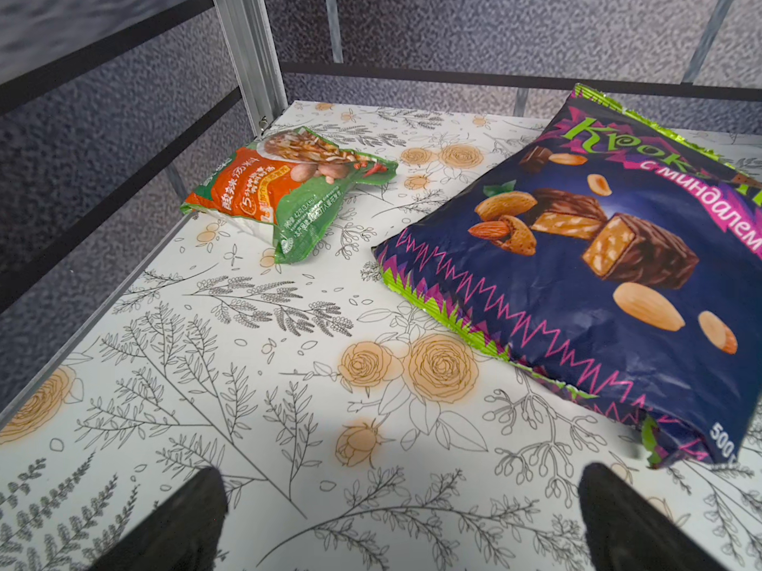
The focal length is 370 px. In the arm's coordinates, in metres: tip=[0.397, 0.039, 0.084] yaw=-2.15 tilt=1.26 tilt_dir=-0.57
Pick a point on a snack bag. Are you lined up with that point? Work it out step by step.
Snack bag: pixel (614, 288)
Going straight down, the gripper lands at: (403, 544)
Error right in the image ≈ 0.094 m
Error up in the image ≈ 0.077 m
Image right, in the arm's axes = (cos(yaw), sin(yaw)) = (cos(-2.15), sin(-2.15)) = (-0.547, -0.837)
Image up, in the arm's axes = (-sin(yaw), cos(yaw)) = (0.837, -0.547)
Move = error right × image right + error up × image up = 0.094 × (-0.547, -0.837) + 0.077 × (0.837, -0.547) = (0.013, -0.121) m
Target = tip + move = (0.397, 0.039) + (0.013, -0.121) = (0.410, -0.082) m
Length of the move = √(0.013² + (-0.121)²) = 0.122 m
Lined up (within 0.02 m)? 0.122 ≥ 0.02, so no
